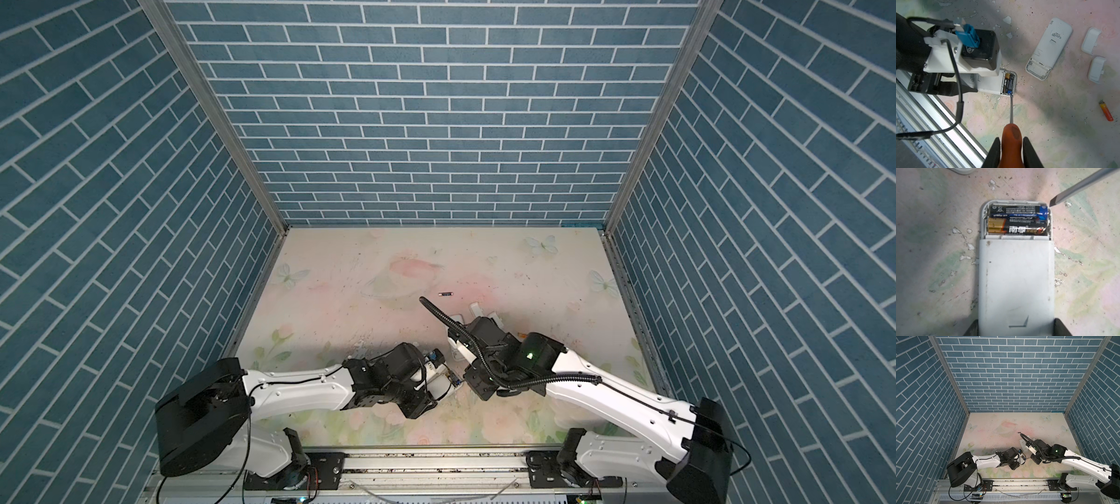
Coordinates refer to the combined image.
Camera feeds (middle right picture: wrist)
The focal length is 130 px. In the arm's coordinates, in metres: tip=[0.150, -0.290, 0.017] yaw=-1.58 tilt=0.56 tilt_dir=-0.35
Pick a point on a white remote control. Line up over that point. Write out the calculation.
White remote control: at (1016, 280)
Spot straight below the gripper: (1014, 325)
Error right in the image ≈ 0.000 m
Error up in the image ≈ 0.032 m
Image right, in the arm's axes = (cos(yaw), sin(yaw)) = (cos(-1.58), sin(-1.58)) = (-0.009, -1.000)
Image up, in the arm's axes = (-sin(yaw), cos(yaw)) = (1.000, -0.009)
Move = error right * image right + error up * image up = 0.000 * (-0.009, -1.000) + 0.032 * (1.000, -0.009) = (0.032, 0.000) m
Goal = tip + move = (0.150, -0.290) + (0.032, 0.000) = (0.182, -0.290) m
Distance to move = sqrt(0.032^2 + 0.000^2) = 0.032 m
Lined up before the move (within 0.02 m)? 0.032 >= 0.02, so no
